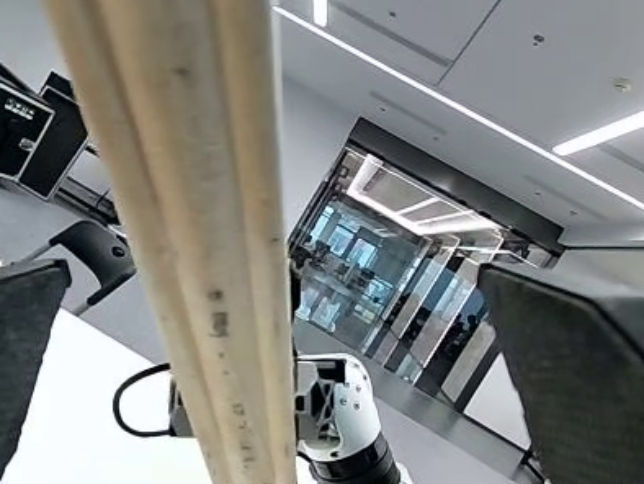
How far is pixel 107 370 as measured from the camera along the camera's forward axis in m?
0.66

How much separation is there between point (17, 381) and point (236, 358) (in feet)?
0.24

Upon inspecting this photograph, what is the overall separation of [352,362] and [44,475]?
299 millimetres

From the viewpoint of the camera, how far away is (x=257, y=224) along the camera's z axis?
11.1 centimetres

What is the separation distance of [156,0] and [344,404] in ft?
1.09

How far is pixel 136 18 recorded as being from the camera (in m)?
0.08

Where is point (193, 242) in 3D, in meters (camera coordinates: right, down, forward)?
(-0.029, 0.000, 0.109)

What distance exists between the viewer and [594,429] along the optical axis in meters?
0.07

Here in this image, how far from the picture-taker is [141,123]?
89mm

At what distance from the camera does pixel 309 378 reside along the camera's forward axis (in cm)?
35.0

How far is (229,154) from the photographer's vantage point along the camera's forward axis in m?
0.10

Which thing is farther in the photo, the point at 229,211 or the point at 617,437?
the point at 229,211

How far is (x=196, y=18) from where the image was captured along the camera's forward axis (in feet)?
0.26

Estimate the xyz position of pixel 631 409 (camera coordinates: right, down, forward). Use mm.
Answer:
(35, 19, 61)

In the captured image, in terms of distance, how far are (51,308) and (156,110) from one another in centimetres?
3.9

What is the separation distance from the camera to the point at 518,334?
0.270 feet

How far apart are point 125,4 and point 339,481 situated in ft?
1.24

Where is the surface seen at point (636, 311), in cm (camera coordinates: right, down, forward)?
(4.0, 0.9, 6.9)

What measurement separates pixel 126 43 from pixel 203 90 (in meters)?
0.01
